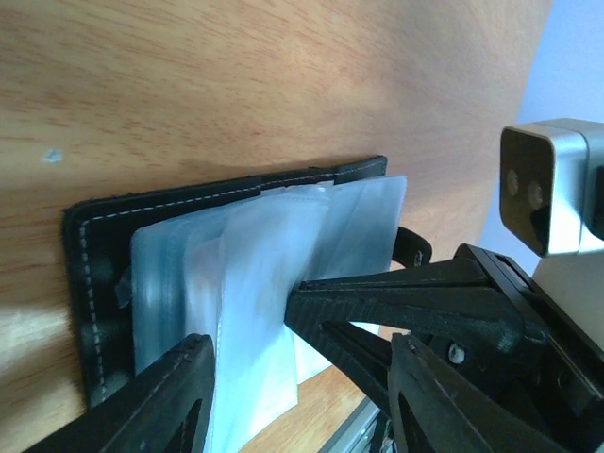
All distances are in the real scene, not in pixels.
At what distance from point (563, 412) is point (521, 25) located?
427 mm

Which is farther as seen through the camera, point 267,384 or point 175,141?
point 267,384

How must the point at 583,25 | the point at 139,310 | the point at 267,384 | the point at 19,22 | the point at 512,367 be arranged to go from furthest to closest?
the point at 583,25 > the point at 267,384 > the point at 512,367 > the point at 139,310 > the point at 19,22

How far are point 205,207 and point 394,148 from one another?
0.446ft

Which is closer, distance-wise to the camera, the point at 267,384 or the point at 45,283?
the point at 45,283

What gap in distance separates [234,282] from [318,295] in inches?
1.68

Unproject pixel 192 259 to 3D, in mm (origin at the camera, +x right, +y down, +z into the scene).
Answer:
(-26, 9, 90)

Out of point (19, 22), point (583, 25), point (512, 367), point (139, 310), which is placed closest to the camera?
point (19, 22)

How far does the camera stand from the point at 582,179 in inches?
4.31

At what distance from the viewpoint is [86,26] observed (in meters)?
0.069

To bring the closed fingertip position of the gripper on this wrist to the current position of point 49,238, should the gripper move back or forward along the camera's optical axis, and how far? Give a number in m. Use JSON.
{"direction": "back", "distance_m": 0.021}

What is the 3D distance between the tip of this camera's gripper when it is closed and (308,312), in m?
0.045

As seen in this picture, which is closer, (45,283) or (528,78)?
(45,283)

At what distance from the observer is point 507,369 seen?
12.1 cm

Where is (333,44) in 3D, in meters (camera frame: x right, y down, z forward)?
(0.012, -0.065, 0.133)

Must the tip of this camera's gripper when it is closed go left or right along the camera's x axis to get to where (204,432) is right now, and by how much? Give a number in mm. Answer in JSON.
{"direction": "left", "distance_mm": 25}

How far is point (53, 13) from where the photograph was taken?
64 millimetres

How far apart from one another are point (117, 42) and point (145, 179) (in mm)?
30

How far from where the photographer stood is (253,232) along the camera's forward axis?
0.110 meters

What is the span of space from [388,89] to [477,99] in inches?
7.81

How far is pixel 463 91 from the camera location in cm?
28.9

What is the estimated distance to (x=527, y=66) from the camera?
510 mm

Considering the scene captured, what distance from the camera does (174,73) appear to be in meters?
0.086

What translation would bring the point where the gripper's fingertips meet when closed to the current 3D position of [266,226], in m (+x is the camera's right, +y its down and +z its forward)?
(-0.011, -0.033, 0.019)

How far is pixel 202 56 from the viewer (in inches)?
3.56

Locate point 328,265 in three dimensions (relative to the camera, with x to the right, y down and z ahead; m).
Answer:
(0.013, 0.018, 0.160)
